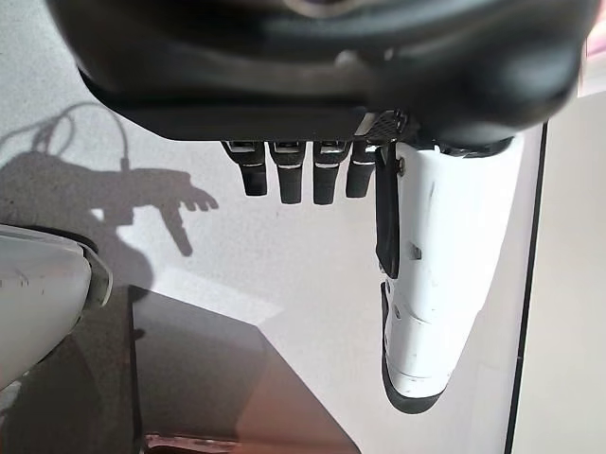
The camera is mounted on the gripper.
Q: Which has the larger distance to the camera, the spot at (368, 238) or the spot at (109, 134)?
A: the spot at (368, 238)
Q: Depth estimate for the spot at (165, 168), please.
A: roughly 58.9 cm
Q: Tell me how far into the scene the spot at (88, 141) sits, measured from the camera.
A: roughly 52.3 cm
Q: The spot at (81, 345) is less than 30 cm from camera, true? Answer yes or no.
A: no
